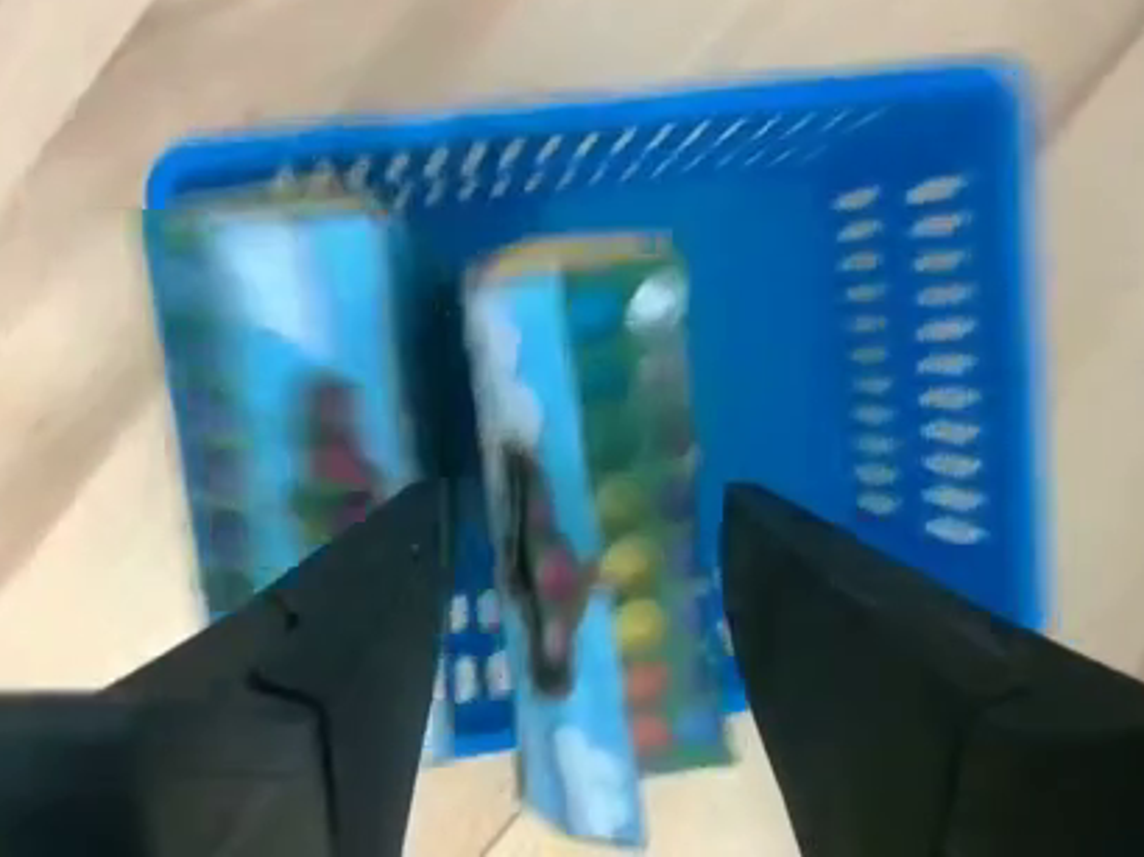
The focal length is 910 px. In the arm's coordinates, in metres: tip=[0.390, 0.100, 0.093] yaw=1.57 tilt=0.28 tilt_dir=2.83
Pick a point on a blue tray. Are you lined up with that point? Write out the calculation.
Blue tray: pixel (835, 188)
Spot straight below the gripper: (600, 513)
Offset right in the picture ≈ 0.074 m
Offset up in the picture ≈ 0.050 m
Picture right, in the arm's axes = (cos(yaw), sin(yaw)) = (cos(1.57), sin(1.57)) = (0.001, 1.000)
Picture up, in the arm's axes = (-sin(yaw), cos(yaw)) = (-1.000, 0.001)
Move = offset right * picture right + offset up * picture up = 0.074 * (0.001, 1.000) + 0.050 * (-1.000, 0.001) = (-0.050, 0.074) m
New position = tip + move = (0.390, 0.100) + (-0.050, 0.074) = (0.340, 0.174) m
Distance to move = sqrt((-0.050)^2 + 0.074^2) = 0.089 m
Lined up (within 0.02 m)? 0.089 >= 0.02, so no
